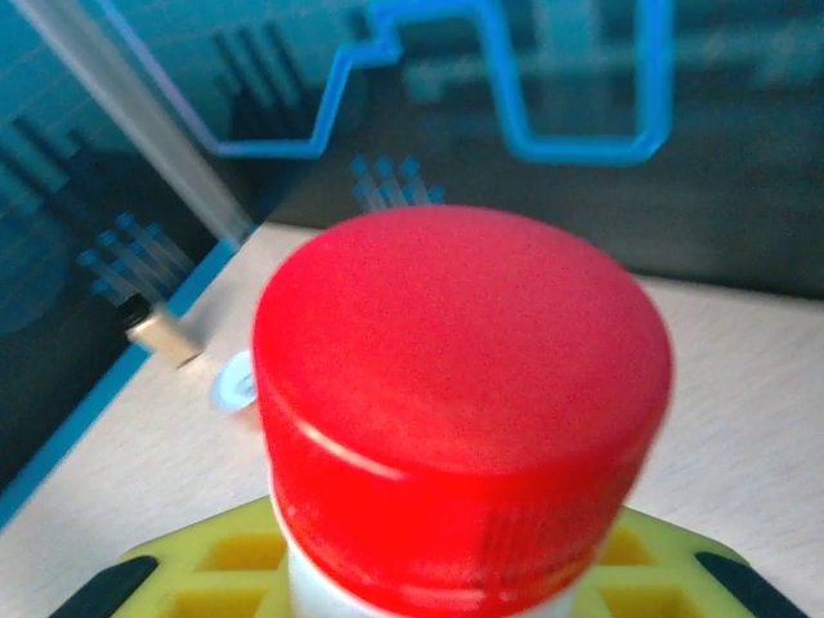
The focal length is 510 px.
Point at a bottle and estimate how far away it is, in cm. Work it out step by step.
Location: (149, 325)
Opposite edges: (125, 301), (186, 362)
Apparent size = √((186 - 125)² + (362 - 301)²) = 86 px
Real size ≈ 10.8 cm
Depth = focal length · real size / apparent size = 510 · 10.8 / 86 = 64.0 cm
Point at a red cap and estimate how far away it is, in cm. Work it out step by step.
Location: (465, 367)
Opposite edges: (261, 414), (664, 407)
Apparent size = √((664 - 261)² + (414 - 407)²) = 403 px
Real size ≈ 3.8 cm
Depth = focal length · real size / apparent size = 510 · 3.8 / 403 = 4.8 cm
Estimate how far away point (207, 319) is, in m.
0.72
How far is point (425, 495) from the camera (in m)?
0.04
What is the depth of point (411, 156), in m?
0.54
